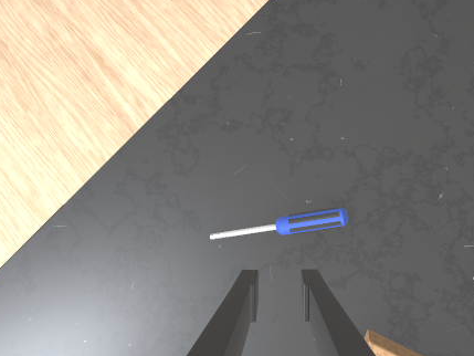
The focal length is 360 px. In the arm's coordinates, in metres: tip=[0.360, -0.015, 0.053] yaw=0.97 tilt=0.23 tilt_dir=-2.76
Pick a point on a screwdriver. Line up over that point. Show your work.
Screwdriver: at (297, 223)
Where the gripper would land: (308, 248)
Error right in the image ≈ -0.005 m
Error up in the image ≈ 0.018 m
Image right, in the arm's axes = (cos(yaw), sin(yaw)) = (cos(0.97), sin(0.97)) = (0.565, 0.825)
Image up, in the arm's axes = (-sin(yaw), cos(yaw)) = (-0.825, 0.565)
Move = error right * image right + error up * image up = -0.005 * (0.565, 0.825) + 0.018 * (-0.825, 0.565) = (-0.018, 0.006) m
Target = tip + move = (0.360, -0.015) + (-0.018, 0.006) = (0.342, -0.009) m
Length of the move = sqrt((-0.018)^2 + 0.006^2) = 0.019 m
Lined up before the move (within 0.02 m)? 0.019 < 0.02, so yes
